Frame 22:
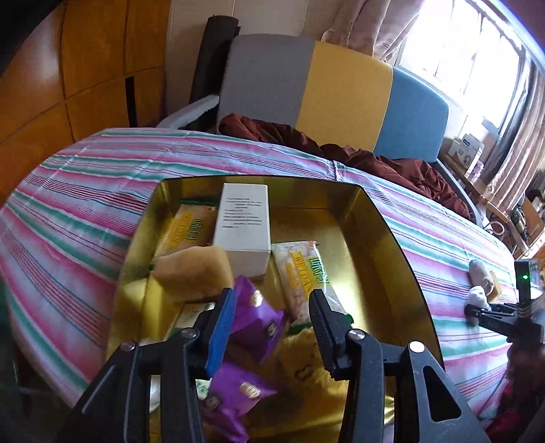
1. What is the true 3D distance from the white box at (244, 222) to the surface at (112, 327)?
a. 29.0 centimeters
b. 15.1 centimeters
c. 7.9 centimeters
b.
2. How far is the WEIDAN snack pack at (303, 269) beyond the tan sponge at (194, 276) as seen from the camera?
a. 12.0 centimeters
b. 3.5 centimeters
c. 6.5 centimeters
c.
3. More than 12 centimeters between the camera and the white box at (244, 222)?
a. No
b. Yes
b.
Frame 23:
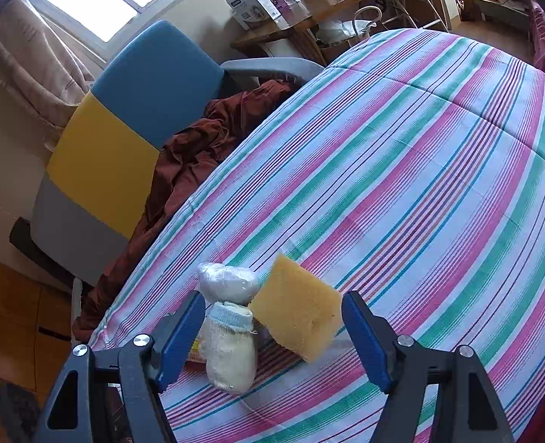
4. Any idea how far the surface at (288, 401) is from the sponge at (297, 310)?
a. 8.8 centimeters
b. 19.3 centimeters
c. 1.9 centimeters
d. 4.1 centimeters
a.
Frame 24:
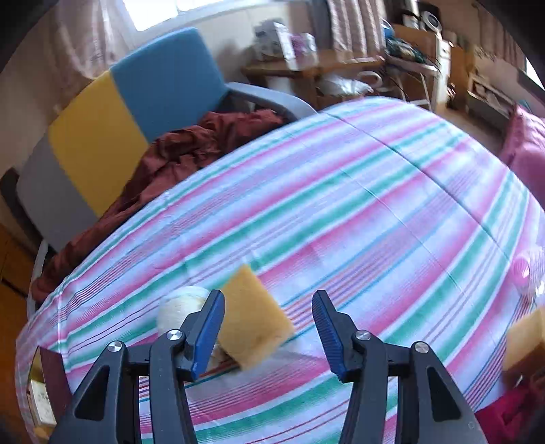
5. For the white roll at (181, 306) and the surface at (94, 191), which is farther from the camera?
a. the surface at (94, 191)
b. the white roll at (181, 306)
a.
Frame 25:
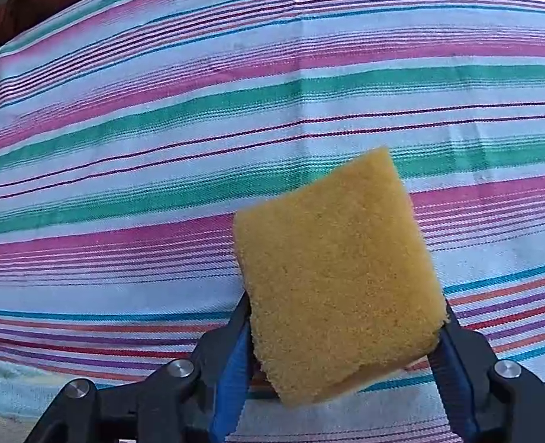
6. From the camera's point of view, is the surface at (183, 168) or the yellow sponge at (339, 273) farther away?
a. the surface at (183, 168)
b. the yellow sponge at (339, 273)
a.
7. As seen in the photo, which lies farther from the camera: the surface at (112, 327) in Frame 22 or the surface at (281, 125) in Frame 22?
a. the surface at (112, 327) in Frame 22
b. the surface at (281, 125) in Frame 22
b.
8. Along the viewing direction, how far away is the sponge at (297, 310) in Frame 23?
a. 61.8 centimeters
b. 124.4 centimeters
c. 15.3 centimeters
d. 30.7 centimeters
c.
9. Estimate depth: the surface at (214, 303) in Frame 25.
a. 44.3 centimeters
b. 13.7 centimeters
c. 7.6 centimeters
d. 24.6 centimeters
b.
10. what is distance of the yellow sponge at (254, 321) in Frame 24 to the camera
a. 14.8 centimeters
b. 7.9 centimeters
a.
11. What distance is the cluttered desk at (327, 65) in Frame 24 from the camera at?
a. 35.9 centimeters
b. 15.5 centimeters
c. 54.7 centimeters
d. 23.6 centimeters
c.
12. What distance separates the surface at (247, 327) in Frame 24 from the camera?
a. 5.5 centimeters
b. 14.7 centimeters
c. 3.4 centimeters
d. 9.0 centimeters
b.
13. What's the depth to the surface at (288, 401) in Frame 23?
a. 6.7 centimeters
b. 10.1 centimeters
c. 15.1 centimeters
c.
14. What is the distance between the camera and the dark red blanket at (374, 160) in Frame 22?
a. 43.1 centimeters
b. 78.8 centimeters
a.
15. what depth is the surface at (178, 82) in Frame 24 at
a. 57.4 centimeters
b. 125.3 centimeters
a.
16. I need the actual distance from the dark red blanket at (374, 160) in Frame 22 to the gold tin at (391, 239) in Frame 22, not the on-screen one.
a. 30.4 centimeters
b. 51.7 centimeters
a.
